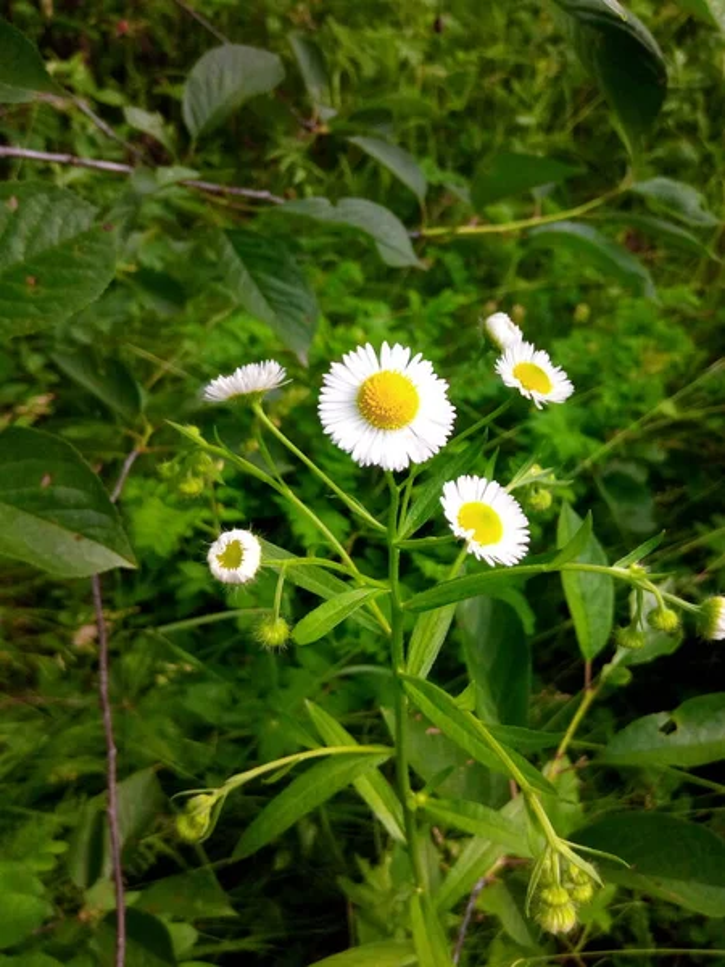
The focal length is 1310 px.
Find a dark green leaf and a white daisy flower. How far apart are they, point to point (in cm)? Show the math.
Dark green leaf: pixel (305, 798), depth ≈ 17.1 cm
White daisy flower: pixel (385, 406), depth ≈ 16.9 cm
Offset in the image plane ≈ 5.2 cm
Depth offset = 17.1 - 16.9 = 0.2 cm
Distance = √(offset in the image plane² + depth offset²) = √(5.2² + 0.2²) = 5.2 cm
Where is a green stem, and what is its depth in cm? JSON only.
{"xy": [398, 693], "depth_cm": 17.1}
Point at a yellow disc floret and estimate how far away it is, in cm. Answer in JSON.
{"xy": [389, 400], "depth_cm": 17.0}
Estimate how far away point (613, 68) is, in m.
0.172
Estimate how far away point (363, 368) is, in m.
0.174
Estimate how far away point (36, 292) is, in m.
0.174
